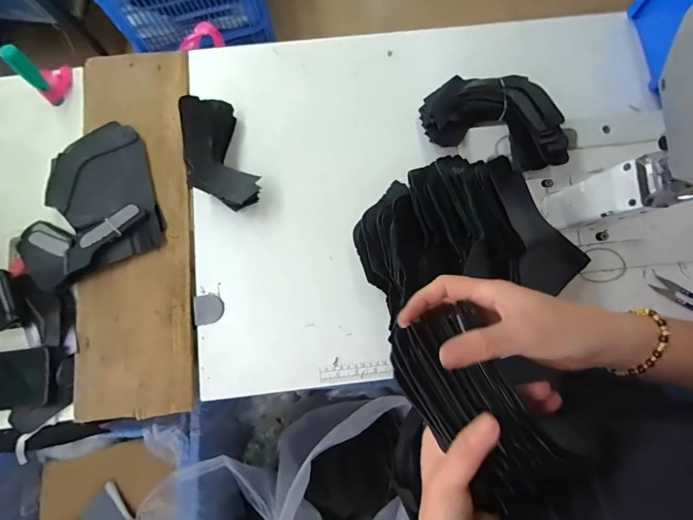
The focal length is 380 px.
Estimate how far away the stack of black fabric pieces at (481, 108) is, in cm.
55.3
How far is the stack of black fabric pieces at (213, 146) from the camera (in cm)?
54.8
